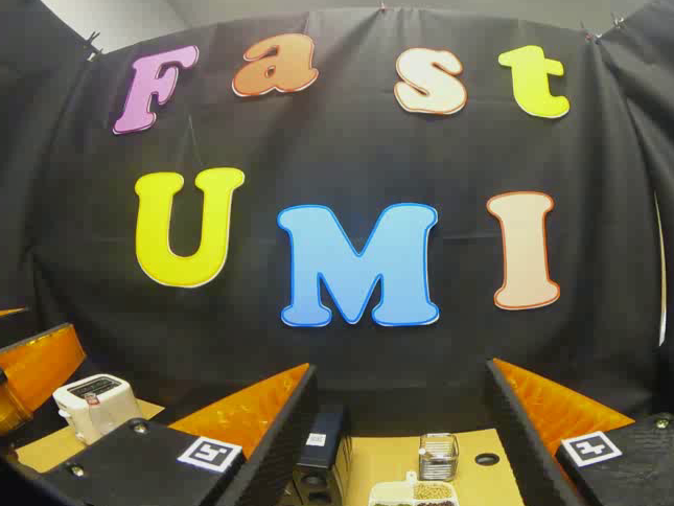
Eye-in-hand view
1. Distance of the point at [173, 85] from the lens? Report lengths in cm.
About 75.0 cm.
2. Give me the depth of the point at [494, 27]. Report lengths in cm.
About 65.2 cm.
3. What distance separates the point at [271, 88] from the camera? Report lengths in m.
About 0.713 m.
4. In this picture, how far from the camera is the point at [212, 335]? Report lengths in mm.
About 721 mm.
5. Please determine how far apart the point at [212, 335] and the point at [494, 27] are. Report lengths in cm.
About 117.3 cm.
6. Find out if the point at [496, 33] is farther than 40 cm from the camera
Yes.
